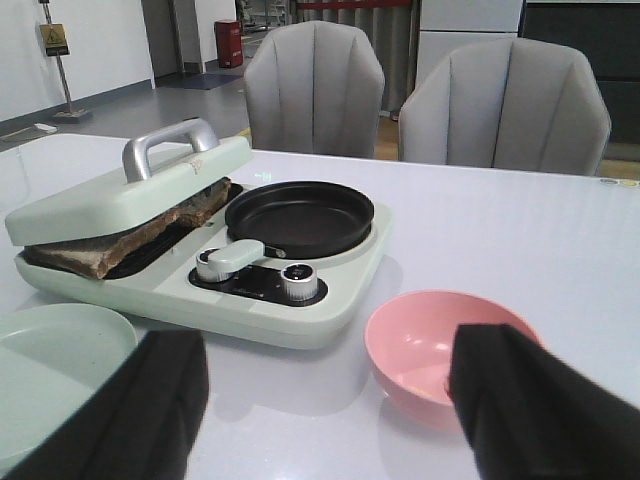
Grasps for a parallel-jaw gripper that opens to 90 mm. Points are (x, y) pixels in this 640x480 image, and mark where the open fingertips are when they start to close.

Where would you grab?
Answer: [[268, 288], [329, 286]]

